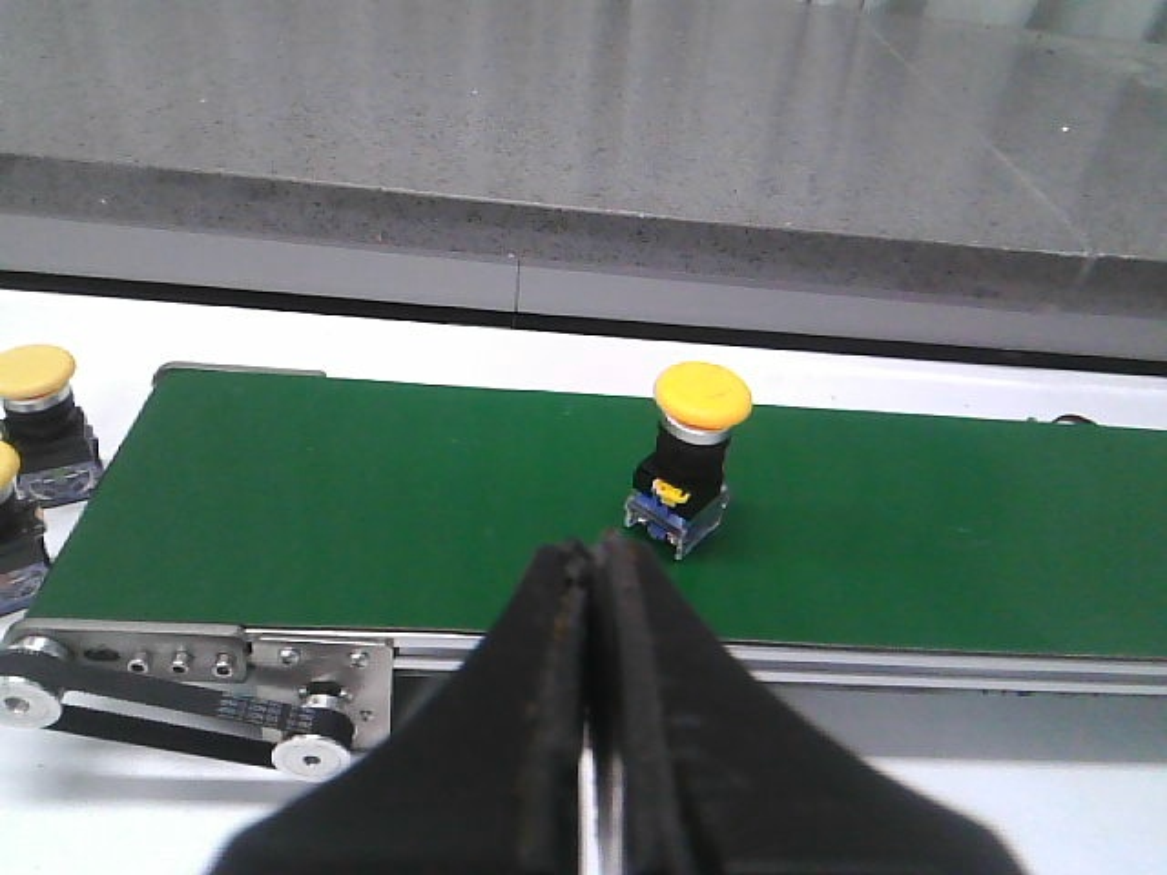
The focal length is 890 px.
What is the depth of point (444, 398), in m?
0.436
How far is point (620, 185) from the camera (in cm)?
59.4
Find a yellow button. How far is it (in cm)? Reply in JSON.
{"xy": [699, 392], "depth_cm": 33.6}
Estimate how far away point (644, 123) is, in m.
0.696
